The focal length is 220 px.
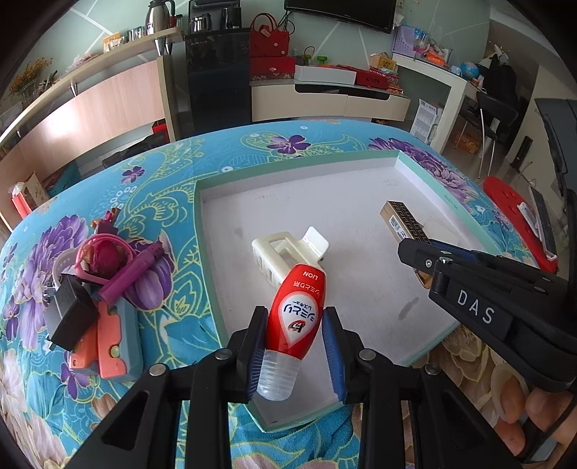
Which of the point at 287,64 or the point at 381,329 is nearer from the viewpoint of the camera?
the point at 381,329

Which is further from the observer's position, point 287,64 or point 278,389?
point 287,64

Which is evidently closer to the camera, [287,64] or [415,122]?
[287,64]

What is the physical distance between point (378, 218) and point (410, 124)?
2061 mm

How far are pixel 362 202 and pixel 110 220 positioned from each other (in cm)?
28.7

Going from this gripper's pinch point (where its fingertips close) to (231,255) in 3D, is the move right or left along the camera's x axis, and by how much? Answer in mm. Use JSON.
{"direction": "left", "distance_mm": 54}

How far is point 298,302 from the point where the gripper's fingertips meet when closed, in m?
0.02

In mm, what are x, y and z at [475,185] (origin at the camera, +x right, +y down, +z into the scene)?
(358, -136, 310)

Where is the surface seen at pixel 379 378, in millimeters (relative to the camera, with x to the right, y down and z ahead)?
(29, 42, 62)

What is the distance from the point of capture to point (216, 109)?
0.95m

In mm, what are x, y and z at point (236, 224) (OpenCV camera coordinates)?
(-56, -29, 212)

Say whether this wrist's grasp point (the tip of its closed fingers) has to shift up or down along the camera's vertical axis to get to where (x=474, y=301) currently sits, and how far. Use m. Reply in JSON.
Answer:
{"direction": "up", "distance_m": 0.019}

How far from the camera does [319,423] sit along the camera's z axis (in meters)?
0.12

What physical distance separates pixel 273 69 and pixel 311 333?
150.1 cm

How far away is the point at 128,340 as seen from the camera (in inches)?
4.90

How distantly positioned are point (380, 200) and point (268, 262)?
0.564 ft

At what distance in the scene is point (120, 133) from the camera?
88.1 cm

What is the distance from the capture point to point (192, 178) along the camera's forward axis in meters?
0.25

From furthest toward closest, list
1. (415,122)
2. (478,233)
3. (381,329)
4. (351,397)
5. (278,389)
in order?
(415,122)
(478,233)
(381,329)
(278,389)
(351,397)

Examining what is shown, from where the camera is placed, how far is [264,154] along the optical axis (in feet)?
0.95

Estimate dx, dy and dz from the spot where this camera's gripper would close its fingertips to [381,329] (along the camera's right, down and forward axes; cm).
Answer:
(7.0, 2.4, 2.6)

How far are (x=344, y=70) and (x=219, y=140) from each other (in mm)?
1341

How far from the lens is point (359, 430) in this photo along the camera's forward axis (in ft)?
0.37

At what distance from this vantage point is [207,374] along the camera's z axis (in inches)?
2.51

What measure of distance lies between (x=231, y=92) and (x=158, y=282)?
1162 mm

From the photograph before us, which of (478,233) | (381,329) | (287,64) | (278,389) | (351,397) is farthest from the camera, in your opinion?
(287,64)

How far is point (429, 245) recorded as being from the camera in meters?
0.12
